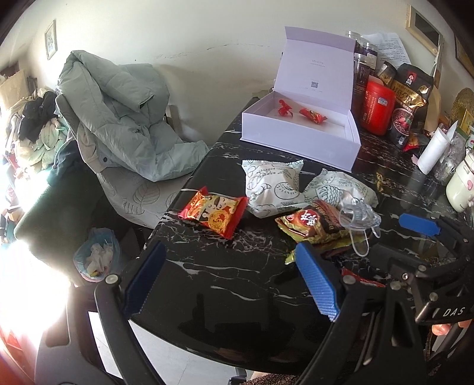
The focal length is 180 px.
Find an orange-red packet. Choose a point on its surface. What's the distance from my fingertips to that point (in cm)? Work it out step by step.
Where the fingertips would meet: pixel (231, 237), depth ≈ 13.1 cm
Orange-red packet: pixel (219, 213), depth ≈ 20.0 cm
Ahead = object depth - fingertip depth = 20.0 - 13.1 = 6.9 cm
Right of the fingertips ≈ -1.3 cm
Down from the fingertips ≈ -0.9 cm
Distance = √(ahead² + right² + down²) = √(6.9² + (-1.3)² + (-0.9)²) = 7.1 cm
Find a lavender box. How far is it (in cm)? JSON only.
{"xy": [315, 78], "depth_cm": 40.4}
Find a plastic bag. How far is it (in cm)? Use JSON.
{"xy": [102, 235], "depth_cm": 70.8}
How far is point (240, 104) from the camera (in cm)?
73.9
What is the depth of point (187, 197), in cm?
25.0
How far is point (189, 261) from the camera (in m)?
0.183
